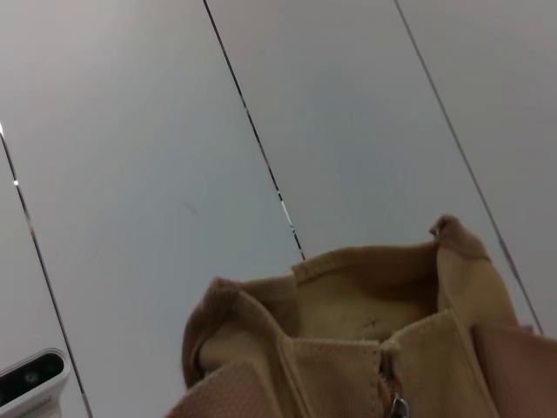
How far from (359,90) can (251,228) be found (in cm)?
31.5

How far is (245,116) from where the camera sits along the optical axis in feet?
3.12

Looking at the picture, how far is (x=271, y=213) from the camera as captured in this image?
0.93 meters

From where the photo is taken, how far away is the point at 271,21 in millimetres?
841

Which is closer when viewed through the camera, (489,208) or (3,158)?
(489,208)

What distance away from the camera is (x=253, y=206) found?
91.5 cm

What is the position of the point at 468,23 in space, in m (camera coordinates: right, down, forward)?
(0.196, -0.199, 0.567)

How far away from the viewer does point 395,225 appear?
0.71m

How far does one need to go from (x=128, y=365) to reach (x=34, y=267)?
18.9cm

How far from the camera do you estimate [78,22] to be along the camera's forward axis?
0.86 m

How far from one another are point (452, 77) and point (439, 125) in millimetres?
56

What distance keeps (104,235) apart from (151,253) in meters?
0.07

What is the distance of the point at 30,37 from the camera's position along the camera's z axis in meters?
0.82

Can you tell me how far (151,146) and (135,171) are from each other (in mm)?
53

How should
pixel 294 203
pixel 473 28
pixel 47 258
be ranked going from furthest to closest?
pixel 294 203 > pixel 47 258 > pixel 473 28

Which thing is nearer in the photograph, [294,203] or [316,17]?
[316,17]

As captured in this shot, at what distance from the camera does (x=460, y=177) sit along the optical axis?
2.004 ft

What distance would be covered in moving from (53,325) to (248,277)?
0.30 m

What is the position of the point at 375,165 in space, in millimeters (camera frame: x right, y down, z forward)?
(124, -61, 719)

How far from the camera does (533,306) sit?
1.882ft

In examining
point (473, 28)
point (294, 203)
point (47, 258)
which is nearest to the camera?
point (473, 28)

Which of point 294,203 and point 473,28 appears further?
point 294,203

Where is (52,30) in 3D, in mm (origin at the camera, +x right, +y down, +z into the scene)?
(-364, -282, 837)
